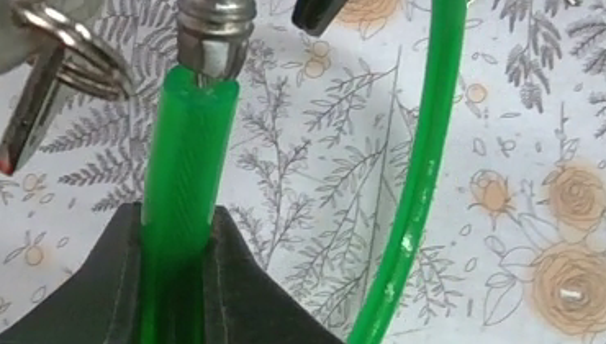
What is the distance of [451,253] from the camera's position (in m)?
0.336

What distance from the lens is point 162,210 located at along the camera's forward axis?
0.110 metres

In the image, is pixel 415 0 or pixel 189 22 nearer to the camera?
pixel 189 22

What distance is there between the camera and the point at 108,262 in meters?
0.105

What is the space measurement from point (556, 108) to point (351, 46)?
100 millimetres

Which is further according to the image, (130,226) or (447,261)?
(447,261)

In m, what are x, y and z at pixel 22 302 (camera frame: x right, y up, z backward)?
(-0.127, -0.059, -0.306)

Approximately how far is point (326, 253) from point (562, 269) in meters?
0.106

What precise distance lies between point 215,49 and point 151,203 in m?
0.030

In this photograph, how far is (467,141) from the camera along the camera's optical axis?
1.134 feet

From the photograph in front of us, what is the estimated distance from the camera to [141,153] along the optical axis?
32.4 cm

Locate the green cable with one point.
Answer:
(190, 138)

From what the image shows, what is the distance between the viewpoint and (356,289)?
12.91 inches

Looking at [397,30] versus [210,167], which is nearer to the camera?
[210,167]

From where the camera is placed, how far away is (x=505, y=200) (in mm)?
343

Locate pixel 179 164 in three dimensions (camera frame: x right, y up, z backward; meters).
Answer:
(-0.019, 0.001, -0.105)

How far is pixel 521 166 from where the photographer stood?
1.138ft

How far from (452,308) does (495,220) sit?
0.045 meters
